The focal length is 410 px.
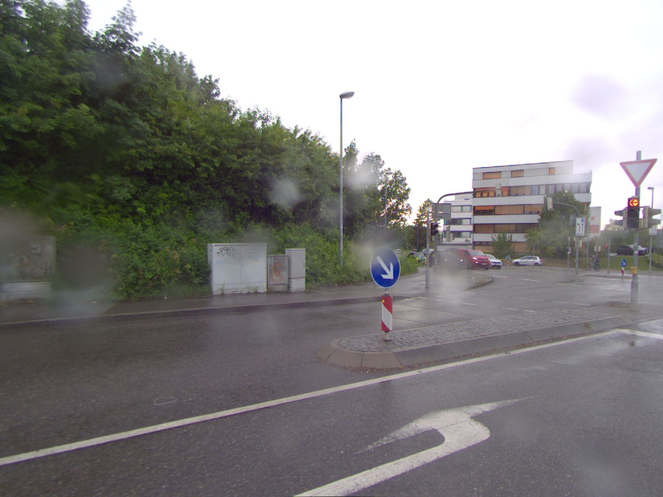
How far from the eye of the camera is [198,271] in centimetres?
1265

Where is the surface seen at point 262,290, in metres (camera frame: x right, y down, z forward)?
(-2.26, 1.34, 13.49)

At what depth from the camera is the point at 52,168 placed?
43.1 ft

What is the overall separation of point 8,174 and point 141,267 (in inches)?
173

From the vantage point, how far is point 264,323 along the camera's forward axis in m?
13.3

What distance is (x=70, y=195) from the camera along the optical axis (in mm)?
12534

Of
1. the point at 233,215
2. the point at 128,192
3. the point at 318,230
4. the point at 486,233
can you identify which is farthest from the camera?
the point at 486,233

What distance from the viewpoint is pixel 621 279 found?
3085 cm

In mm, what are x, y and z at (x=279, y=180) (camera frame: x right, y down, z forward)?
(-2240, -2779, 17388)

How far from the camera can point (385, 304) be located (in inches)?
240

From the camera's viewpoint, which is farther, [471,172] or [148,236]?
[471,172]

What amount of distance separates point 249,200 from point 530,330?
13.6m

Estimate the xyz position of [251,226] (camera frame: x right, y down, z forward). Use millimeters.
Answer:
(-3265, -857, 16651)

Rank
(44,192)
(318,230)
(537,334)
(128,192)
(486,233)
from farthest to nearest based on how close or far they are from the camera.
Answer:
(486,233)
(318,230)
(128,192)
(44,192)
(537,334)

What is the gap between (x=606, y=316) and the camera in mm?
8738

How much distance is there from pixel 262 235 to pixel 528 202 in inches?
2625

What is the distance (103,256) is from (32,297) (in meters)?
1.84

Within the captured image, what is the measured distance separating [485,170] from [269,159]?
6692cm

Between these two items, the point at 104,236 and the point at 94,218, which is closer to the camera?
the point at 104,236

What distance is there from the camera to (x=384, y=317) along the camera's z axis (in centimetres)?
608

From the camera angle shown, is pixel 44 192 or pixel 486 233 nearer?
pixel 44 192

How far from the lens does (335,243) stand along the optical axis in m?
19.4

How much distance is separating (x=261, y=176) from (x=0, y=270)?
9379 millimetres
